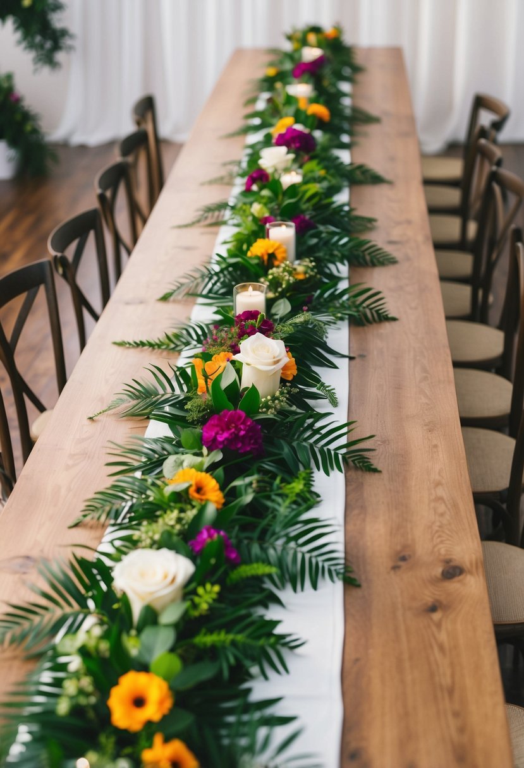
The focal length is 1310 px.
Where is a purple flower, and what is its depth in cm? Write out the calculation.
Location: (232, 433)
Edge pixels: (203, 427), (261, 438)
Apparent size = √((261 − 203)² + (438 − 427)²) = 59 px
True size ≈ 8.5 cm
Depth = focal length × true size / apparent size = 1310 × 8.5 / 59 = 188.7 cm
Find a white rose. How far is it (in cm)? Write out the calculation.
Location: (152, 578)
Edge pixels: (114, 585), (193, 570)
Apparent size = √((193 − 114)² + (585 − 570)²) = 80 px
True size ≈ 9.8 cm
Depth = focal length × true size / apparent size = 1310 × 9.8 / 80 = 160.5 cm
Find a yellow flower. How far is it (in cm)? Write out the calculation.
Location: (139, 700)
Edge pixels: (110, 715), (167, 685)
Apparent size = √((167 − 110)² + (715 − 685)²) = 64 px
True size ≈ 7.3 cm
Depth = focal length × true size / apparent size = 1310 × 7.3 / 64 = 149.4 cm
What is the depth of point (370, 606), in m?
1.737
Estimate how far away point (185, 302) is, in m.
2.523
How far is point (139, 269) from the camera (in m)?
2.692
